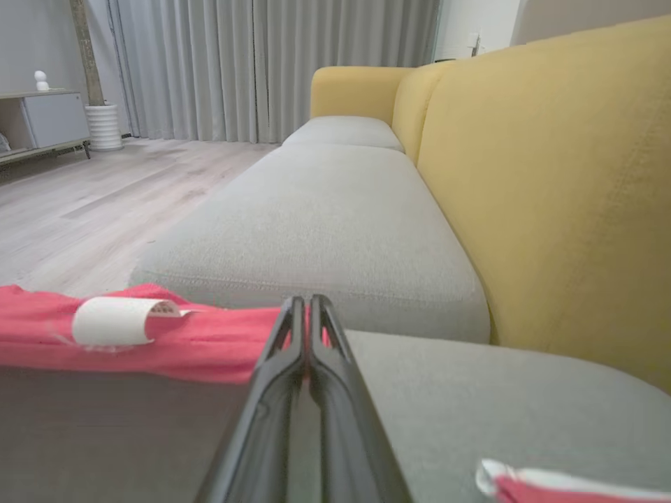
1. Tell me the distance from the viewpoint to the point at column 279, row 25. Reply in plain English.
The point at column 279, row 25 appears at a camera distance of 3.0 m.
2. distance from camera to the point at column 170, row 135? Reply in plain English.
From the viewpoint of this photo, the point at column 170, row 135 is 3.5 m away.
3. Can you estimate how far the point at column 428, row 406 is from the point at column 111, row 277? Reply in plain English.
The segment joining the point at column 111, row 277 and the point at column 428, row 406 has a length of 1.1 m.
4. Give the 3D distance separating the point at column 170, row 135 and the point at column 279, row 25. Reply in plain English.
In the real scene, the point at column 170, row 135 and the point at column 279, row 25 are separated by 1.5 m, point to point.
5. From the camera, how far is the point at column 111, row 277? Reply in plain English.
Seen from the camera, the point at column 111, row 277 lies at a depth of 1.1 m.
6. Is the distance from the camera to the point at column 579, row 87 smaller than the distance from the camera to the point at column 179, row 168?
Yes.
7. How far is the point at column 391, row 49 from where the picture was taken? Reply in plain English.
The point at column 391, row 49 is at a depth of 3.1 m.
